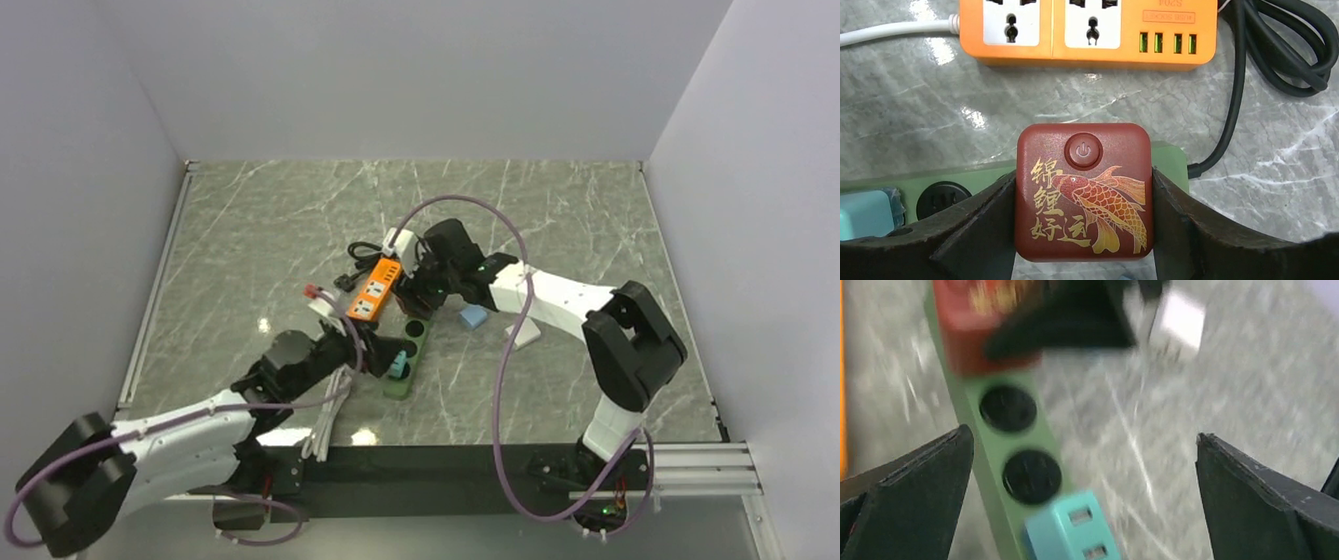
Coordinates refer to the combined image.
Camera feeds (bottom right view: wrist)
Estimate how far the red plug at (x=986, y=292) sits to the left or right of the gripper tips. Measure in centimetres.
left: 5.1 centimetres
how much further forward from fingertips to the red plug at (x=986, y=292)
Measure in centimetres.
about 8.6 centimetres
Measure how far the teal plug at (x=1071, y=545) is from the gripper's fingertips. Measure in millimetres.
about 67 millimetres
